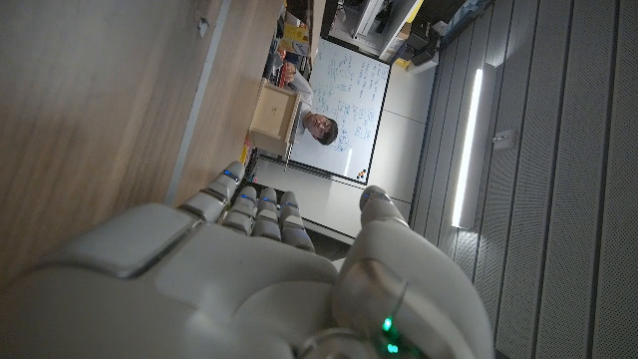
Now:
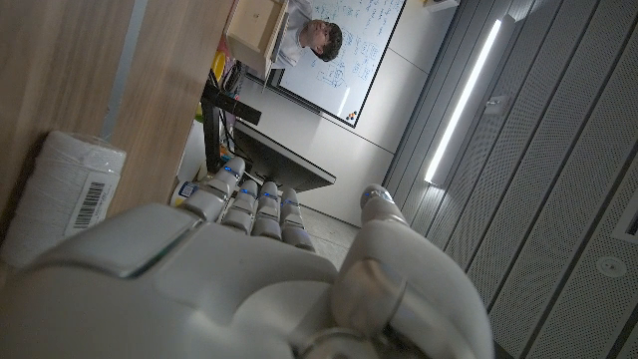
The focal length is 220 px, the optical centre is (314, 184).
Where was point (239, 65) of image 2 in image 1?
[256, 151]
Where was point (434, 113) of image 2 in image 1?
[441, 157]
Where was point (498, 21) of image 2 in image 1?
[479, 70]
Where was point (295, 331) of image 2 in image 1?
moved
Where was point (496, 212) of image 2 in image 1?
[547, 250]
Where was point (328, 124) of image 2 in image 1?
[339, 185]
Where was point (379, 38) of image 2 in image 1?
[373, 103]
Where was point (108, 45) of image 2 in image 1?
[163, 170]
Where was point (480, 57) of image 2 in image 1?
[473, 101]
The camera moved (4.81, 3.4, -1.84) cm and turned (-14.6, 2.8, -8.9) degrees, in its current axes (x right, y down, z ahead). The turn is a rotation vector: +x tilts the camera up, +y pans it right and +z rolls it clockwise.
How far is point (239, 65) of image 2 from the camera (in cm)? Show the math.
In image 1: (256, 151)
Lens distortion: small, but non-square pixels can throw off triangulation
Estimated depth ≈ 92.0 cm
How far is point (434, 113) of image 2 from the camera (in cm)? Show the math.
In image 1: (441, 157)
Lens distortion: small
With the camera's turn undone = (441, 157) rotated by (14.6, -2.8, 8.9) degrees = (440, 119)
Shift in x = 440 - 434 = 6 px, too small to triangulate
Estimated depth ≈ 210.3 cm
